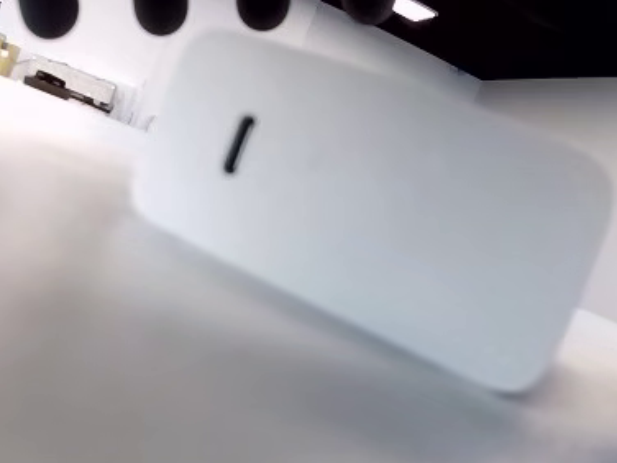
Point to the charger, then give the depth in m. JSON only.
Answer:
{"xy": [363, 224], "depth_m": 0.079}

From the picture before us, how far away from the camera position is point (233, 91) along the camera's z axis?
0.287 feet

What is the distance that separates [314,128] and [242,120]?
0.034 feet

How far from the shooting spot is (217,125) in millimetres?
88

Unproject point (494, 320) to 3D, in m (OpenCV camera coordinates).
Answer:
(0.020, 0.010, 0.073)

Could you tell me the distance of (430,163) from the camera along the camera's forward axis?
0.248ft

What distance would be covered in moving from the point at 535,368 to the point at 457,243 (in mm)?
17

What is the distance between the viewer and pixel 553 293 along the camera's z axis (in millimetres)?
70

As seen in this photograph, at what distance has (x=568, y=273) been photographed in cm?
7.0

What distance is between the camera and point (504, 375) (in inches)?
2.83

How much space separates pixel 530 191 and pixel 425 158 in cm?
1.3

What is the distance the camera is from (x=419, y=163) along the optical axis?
76 mm

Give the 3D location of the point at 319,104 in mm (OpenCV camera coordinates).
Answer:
(1, -15, 82)

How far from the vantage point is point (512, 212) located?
0.072 metres
